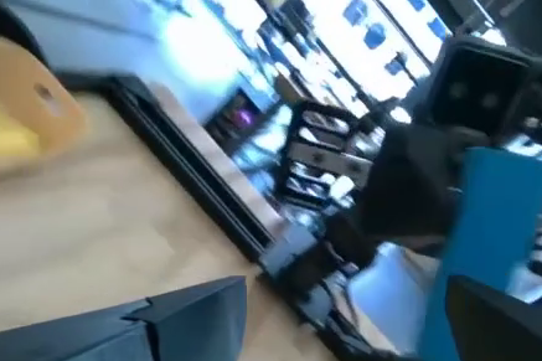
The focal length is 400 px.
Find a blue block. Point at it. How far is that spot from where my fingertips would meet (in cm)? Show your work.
Where the fingertips would meet: at (347, 295), depth ≈ 11.0 cm
Blue block: at (506, 187), depth ≈ 13.6 cm
Forward = object depth − fingertip depth = 13.6 − 11.0 = 2.6 cm
Right of the fingertips ≈ 5.7 cm
Down from the fingertips ≈ -3.2 cm
Total distance = √(forward² + right² + down²) = √(2.6² + 5.7² + (-3.2)²) = 7.0 cm
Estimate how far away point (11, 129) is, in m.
0.352
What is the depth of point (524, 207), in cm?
13.6
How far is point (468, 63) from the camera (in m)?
0.216
